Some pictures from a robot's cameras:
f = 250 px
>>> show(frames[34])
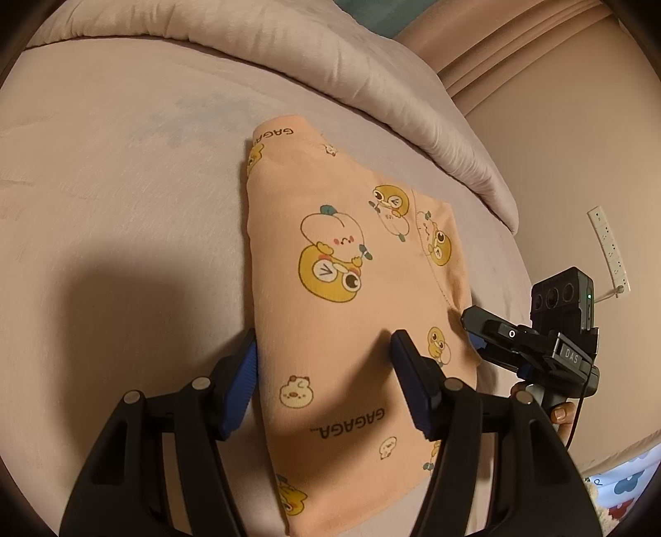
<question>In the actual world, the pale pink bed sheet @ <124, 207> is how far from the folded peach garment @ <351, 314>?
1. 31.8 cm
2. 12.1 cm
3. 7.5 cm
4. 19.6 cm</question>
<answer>2</answer>
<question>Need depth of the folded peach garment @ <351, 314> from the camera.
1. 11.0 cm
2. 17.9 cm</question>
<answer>1</answer>
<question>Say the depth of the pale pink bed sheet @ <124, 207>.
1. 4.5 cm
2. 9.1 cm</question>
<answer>2</answer>
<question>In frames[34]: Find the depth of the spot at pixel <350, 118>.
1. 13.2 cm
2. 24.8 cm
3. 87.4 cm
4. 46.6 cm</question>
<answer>2</answer>
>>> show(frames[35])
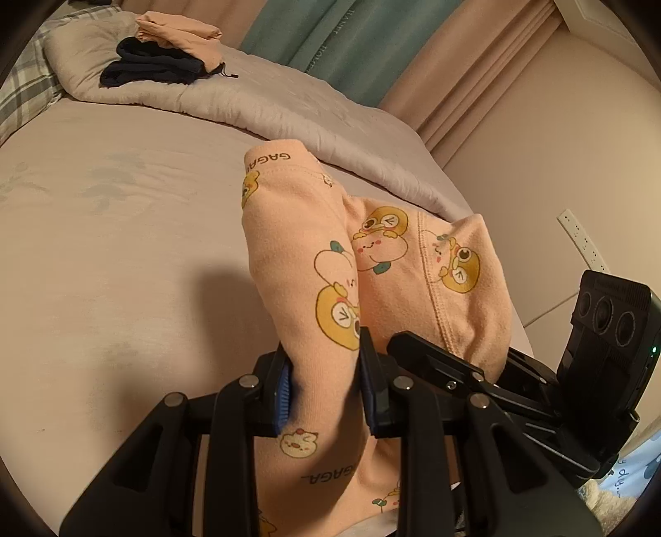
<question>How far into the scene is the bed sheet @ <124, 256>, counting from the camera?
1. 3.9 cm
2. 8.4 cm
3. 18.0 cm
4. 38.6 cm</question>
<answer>3</answer>
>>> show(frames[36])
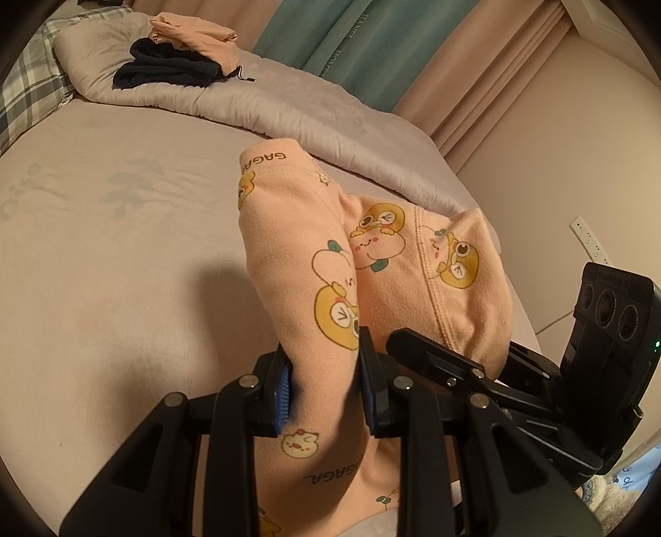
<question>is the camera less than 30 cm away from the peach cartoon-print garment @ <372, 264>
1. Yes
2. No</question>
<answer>1</answer>
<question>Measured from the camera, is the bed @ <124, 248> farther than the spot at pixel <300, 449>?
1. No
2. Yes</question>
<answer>2</answer>
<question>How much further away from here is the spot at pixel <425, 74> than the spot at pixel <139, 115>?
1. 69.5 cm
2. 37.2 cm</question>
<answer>1</answer>
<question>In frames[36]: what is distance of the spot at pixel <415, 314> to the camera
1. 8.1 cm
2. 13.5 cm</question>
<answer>2</answer>
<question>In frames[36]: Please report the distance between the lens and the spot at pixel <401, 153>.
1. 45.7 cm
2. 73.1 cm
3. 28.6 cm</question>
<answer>2</answer>
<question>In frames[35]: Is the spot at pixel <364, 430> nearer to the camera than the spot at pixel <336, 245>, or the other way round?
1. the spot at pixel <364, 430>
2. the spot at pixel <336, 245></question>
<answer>1</answer>
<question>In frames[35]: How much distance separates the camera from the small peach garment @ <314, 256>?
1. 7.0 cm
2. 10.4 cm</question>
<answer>2</answer>
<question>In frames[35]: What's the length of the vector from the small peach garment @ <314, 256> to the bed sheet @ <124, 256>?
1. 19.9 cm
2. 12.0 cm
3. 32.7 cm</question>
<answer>1</answer>
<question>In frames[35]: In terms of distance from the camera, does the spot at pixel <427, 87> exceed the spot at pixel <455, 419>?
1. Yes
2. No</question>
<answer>1</answer>
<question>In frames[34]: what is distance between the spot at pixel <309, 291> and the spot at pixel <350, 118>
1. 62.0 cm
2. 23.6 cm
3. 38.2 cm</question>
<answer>2</answer>
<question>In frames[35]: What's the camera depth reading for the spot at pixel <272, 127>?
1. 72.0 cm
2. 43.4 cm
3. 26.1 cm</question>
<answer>2</answer>
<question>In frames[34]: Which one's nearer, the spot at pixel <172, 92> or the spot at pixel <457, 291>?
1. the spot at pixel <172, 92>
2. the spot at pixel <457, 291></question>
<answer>1</answer>
